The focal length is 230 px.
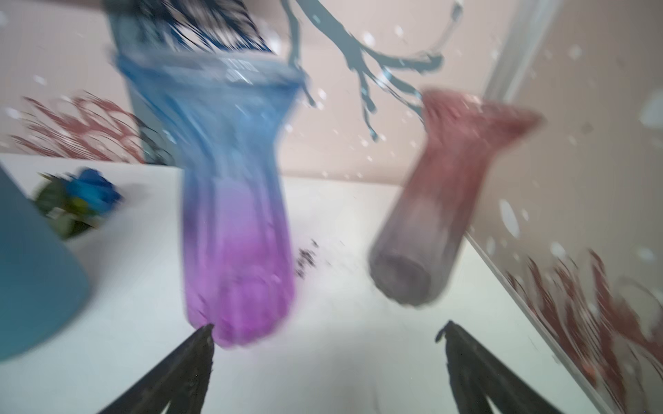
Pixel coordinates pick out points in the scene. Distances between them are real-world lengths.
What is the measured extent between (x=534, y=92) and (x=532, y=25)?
9.7 cm

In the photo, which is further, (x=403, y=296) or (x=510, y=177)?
(x=510, y=177)

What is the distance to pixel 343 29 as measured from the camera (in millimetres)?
386

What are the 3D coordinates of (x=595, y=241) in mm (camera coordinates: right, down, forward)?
(321, 43, 281)

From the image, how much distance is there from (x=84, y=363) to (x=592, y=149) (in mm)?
573

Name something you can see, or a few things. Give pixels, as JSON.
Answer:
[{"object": "mauve glass vase", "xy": [441, 200]}, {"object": "blue-to-purple glass vase", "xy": [237, 215]}]

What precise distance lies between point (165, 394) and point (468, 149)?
0.213m

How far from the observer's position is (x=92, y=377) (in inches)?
7.48

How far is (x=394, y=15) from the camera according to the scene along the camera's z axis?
0.379 m

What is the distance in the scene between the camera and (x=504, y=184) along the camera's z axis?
41.6 centimetres

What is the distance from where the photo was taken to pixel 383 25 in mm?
386

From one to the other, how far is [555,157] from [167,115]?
456 mm

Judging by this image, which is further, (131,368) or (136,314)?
(136,314)

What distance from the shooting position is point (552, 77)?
1.124 ft

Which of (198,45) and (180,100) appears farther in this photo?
(198,45)

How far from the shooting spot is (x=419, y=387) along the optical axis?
0.217 meters

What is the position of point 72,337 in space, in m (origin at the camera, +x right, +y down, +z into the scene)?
(-0.234, 0.114, 0.210)

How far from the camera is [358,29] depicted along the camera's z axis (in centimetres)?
38.7
